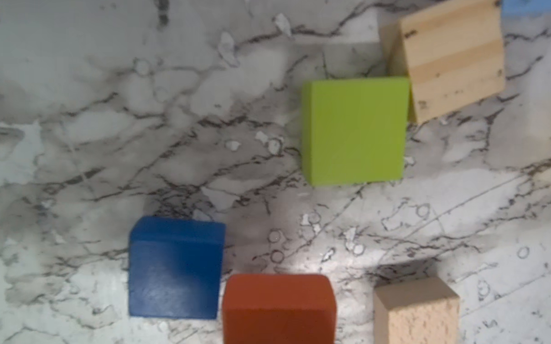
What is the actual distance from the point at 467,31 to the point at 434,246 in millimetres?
76

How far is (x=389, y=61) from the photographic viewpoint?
0.103 metres

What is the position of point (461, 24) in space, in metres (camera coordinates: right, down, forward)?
(0.054, -0.040, 0.092)

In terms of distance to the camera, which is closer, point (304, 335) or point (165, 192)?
point (304, 335)

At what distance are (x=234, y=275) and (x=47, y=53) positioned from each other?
83mm

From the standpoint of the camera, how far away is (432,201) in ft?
0.397

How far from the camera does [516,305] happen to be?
14.0cm

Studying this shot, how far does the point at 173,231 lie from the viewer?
9.9cm

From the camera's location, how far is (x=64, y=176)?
101 millimetres

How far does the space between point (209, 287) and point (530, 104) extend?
0.132 meters

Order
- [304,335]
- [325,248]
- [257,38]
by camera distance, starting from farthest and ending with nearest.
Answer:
[325,248], [257,38], [304,335]

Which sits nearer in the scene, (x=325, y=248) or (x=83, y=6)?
(x=83, y=6)

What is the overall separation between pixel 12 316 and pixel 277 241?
0.102 m

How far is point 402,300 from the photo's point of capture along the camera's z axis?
0.117 m

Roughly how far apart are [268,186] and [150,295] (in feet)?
0.172

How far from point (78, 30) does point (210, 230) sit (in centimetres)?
6.9

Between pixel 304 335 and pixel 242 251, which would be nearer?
pixel 304 335

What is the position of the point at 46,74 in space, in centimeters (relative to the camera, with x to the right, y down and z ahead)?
(-7.0, -2.7, 9.4)

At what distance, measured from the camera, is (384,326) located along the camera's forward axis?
4.70 inches

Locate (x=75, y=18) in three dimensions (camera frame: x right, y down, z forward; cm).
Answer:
(-5.9, -4.2, 9.2)

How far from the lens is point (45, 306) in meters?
0.111

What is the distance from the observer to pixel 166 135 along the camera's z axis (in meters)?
0.102

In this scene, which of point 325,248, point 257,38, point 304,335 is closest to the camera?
point 304,335
